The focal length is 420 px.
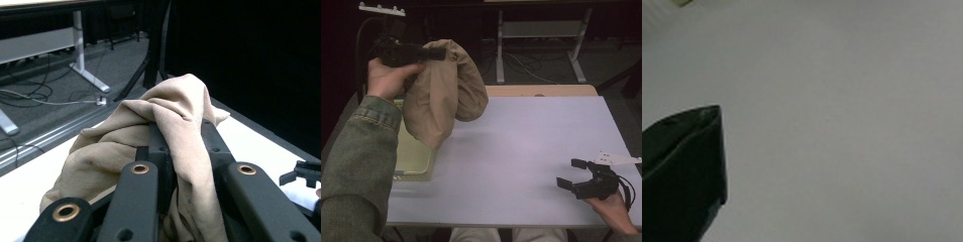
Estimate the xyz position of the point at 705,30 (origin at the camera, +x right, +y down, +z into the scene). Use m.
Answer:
(-0.082, -0.079, 0.385)

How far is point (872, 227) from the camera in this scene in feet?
0.66

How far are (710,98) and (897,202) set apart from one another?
166 mm

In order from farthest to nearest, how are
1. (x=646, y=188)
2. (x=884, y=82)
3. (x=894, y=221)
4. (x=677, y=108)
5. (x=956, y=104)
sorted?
(x=677, y=108)
(x=884, y=82)
(x=956, y=104)
(x=894, y=221)
(x=646, y=188)

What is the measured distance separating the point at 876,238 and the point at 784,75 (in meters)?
0.14

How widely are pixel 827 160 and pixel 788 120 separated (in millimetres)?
46

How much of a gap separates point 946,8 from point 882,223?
0.16m

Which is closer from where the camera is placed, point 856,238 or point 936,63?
point 856,238

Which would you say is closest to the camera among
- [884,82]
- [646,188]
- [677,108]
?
[646,188]

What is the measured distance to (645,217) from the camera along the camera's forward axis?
0.07m

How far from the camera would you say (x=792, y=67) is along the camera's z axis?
0.30 m

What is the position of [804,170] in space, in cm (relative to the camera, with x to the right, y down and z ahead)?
(0.2, 2.7, 23.9)

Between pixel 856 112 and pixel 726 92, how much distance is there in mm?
106

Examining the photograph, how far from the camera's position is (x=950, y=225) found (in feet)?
0.60

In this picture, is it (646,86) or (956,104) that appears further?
(646,86)

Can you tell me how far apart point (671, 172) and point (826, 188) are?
0.500 ft

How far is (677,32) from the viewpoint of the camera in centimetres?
40.0

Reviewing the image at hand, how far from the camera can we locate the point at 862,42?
293 mm

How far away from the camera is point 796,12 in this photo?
0.35m

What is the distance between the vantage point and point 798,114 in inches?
10.62

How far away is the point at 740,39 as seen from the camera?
0.35 meters

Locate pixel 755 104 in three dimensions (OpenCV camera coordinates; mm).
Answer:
(-30, -11, 292)

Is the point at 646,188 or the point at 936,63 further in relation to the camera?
the point at 936,63
